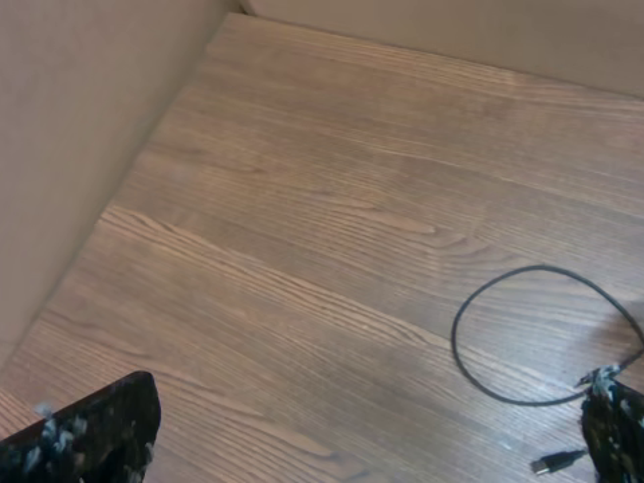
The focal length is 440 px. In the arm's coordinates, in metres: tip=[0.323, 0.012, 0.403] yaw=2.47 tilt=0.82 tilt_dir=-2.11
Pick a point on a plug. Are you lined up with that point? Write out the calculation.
Plug: at (554, 462)
Going straight down, the gripper lands at: (422, 404)
Offset right in the picture ~ 0.132 m
Offset up in the picture ~ -0.055 m
Picture right, in the arm's axes = (cos(yaw), sin(yaw)) = (cos(2.47), sin(2.47)) = (-0.783, 0.622)
Picture up, in the arm's axes = (-sin(yaw), cos(yaw)) = (-0.622, -0.783)
Move = offset right * picture right + offset up * picture up = 0.132 * (-0.783, 0.622) + (-0.055) * (-0.622, -0.783) = (-0.069, 0.125) m
Goal = tip + move = (0.323, 0.012) + (-0.069, 0.125) = (0.254, 0.137) m
Distance to move = sqrt((-0.069)**2 + 0.125**2) = 0.143 m
Lined up (within 0.02 m)? 0.143 >= 0.02, so no
